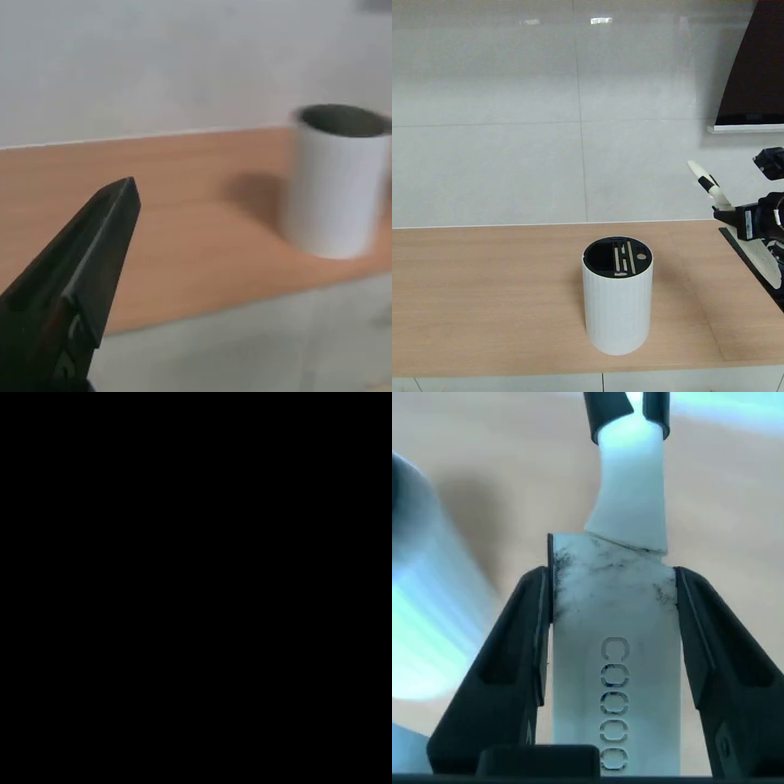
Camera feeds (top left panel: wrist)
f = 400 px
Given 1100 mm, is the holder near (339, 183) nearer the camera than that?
Yes.
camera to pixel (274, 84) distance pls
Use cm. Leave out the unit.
103.2
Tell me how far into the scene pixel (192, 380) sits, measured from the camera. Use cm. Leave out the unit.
61.2
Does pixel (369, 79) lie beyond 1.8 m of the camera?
No.
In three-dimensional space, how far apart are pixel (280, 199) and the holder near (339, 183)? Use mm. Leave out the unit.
216
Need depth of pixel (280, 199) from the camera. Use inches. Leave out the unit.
28.7
